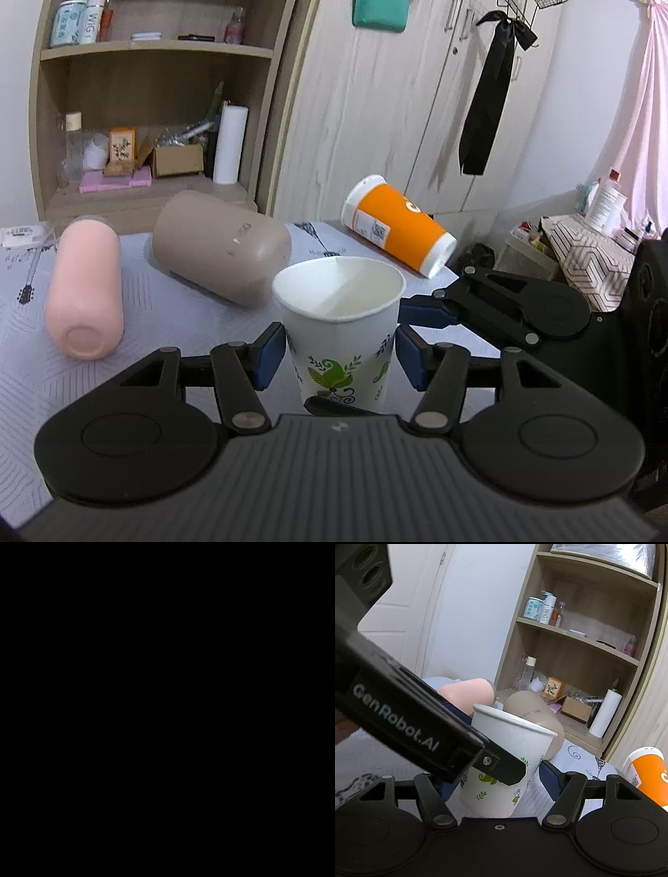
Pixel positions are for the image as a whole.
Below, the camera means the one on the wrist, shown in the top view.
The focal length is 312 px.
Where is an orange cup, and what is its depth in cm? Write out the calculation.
Position in the image: (397, 226)
Edges: (381, 249), (414, 205)
Span in pixels = √((414 - 381)² + (249 - 205)²) = 55 px
Actual span ≈ 6.9 cm
Depth = focal length · actual span / span in pixels = 312 · 6.9 / 55 = 39.1 cm
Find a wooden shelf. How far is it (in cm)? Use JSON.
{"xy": [154, 125], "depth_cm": 67.2}
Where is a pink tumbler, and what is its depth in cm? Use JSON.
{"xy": [86, 292], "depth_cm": 14.7}
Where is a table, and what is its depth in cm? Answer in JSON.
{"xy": [138, 317], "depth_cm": 20.9}
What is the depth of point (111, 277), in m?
0.179
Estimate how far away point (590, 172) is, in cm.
94.1
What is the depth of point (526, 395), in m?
0.061
